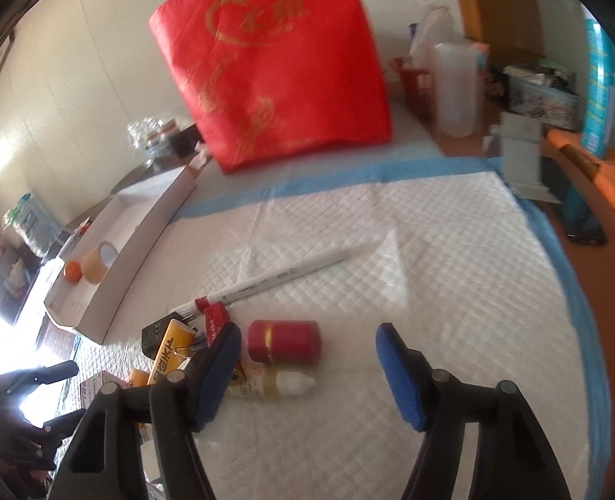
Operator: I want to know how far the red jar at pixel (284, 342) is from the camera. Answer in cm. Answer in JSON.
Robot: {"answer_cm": 13.6}
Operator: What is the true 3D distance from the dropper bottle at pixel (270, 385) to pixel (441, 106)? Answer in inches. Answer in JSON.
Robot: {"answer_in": 14.6}
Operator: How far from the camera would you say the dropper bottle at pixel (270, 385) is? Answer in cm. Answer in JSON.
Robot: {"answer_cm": 12.9}
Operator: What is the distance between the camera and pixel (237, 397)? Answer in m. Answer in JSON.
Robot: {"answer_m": 0.143}
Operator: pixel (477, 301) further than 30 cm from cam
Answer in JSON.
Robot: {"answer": false}
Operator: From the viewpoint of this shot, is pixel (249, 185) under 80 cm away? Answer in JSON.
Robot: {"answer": true}
